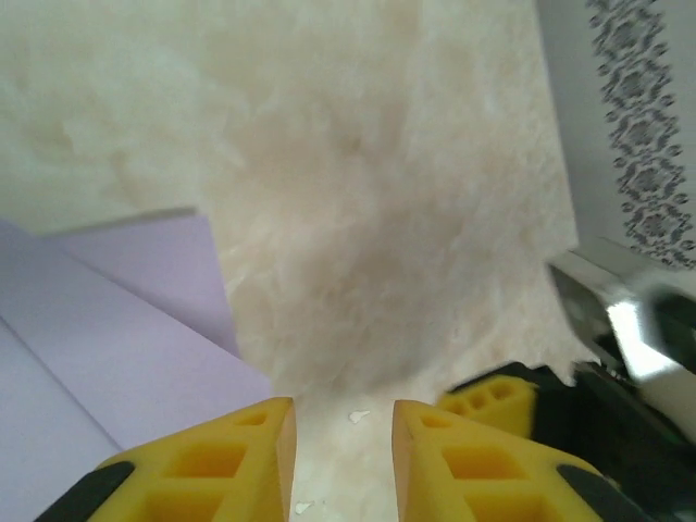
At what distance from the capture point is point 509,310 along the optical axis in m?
0.377

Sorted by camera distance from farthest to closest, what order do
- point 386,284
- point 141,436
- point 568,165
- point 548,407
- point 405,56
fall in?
1. point 568,165
2. point 405,56
3. point 386,284
4. point 548,407
5. point 141,436

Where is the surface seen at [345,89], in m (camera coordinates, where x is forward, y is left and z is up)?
(0.249, -0.003, 0.102)

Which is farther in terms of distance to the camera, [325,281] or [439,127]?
[439,127]

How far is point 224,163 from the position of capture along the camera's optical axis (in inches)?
7.41

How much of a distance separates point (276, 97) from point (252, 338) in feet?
0.388

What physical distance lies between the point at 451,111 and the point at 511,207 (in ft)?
0.387

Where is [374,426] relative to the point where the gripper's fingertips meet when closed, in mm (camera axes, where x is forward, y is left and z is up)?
(148, -18, -57)

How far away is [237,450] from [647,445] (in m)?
0.152

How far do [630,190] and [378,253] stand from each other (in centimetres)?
46.8

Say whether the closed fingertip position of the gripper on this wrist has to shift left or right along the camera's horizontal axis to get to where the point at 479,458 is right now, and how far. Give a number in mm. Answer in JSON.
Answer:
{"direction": "right", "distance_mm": 23}

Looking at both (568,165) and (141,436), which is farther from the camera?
(568,165)

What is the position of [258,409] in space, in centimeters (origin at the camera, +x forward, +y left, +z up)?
(8.4, 1.6, -2.9)

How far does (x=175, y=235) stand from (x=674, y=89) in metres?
0.595

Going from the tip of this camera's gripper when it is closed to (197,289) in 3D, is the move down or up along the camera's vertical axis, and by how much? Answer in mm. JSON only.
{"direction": "up", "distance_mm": 24}

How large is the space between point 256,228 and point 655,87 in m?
0.556

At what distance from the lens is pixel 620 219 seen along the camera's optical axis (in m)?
0.567

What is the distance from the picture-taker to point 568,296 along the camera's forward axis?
16.2 centimetres

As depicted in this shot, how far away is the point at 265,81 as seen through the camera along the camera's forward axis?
0.683 ft

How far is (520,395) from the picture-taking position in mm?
186

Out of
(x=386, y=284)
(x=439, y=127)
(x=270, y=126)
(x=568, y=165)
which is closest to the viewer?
(x=270, y=126)

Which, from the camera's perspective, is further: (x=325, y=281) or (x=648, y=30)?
(x=648, y=30)

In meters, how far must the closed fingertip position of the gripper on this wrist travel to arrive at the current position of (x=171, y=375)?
0.096

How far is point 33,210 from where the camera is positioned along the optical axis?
0.137 metres

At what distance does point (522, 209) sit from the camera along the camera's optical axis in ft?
1.375

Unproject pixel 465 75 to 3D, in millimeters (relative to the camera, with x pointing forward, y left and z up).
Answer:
(359, -106, 160)

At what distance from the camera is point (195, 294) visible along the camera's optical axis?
173mm
